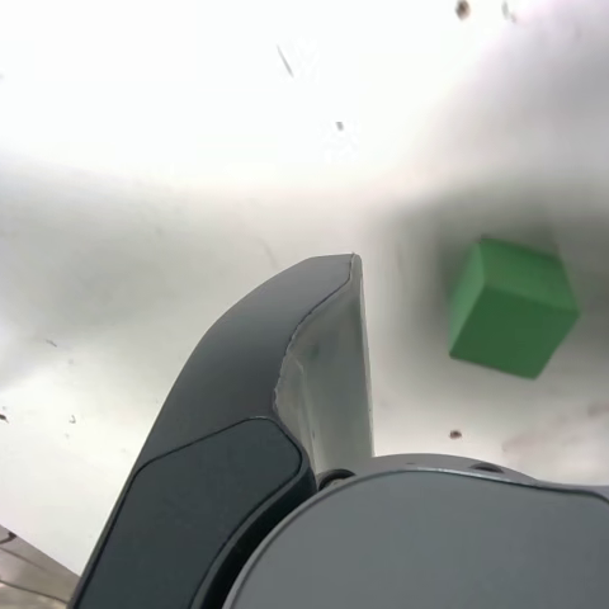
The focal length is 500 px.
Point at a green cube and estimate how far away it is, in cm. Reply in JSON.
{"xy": [513, 305], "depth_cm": 19.0}
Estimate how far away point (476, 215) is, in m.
0.212
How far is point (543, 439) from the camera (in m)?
0.293
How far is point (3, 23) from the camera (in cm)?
19.2
